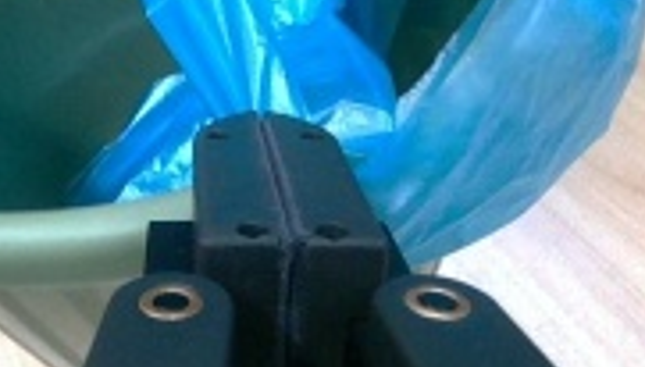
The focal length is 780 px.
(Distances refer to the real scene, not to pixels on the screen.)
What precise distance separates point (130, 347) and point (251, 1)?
0.094m

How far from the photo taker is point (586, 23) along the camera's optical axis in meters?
0.143

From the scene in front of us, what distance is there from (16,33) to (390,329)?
8.90 inches

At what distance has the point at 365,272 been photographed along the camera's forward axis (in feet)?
0.262

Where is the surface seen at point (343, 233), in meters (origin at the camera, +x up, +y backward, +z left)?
(-0.005, -0.081, -0.002)

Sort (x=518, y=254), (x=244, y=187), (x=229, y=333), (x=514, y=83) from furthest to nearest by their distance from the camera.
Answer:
(x=518, y=254) > (x=514, y=83) > (x=244, y=187) > (x=229, y=333)

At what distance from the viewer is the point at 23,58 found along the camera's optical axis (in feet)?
0.851

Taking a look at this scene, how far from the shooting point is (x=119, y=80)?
282 mm

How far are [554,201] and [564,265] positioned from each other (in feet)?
0.097

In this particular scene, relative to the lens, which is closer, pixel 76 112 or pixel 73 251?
pixel 73 251

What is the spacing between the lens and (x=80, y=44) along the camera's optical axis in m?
0.272

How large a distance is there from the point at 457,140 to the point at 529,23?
22 millimetres

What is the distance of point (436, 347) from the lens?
0.227 feet

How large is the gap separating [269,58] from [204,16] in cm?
1.7

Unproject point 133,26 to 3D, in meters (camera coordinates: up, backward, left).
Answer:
(0.058, -0.279, 0.070)

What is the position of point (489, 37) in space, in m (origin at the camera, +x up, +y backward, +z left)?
(0.023, -0.128, -0.026)

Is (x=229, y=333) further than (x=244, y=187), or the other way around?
(x=244, y=187)

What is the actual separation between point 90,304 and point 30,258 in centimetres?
3.4

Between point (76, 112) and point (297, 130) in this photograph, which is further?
point (76, 112)

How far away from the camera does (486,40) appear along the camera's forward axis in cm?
12.8

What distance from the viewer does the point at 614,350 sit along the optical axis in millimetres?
306

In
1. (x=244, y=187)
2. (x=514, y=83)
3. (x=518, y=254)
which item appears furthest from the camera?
(x=518, y=254)

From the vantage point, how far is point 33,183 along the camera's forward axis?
259 millimetres
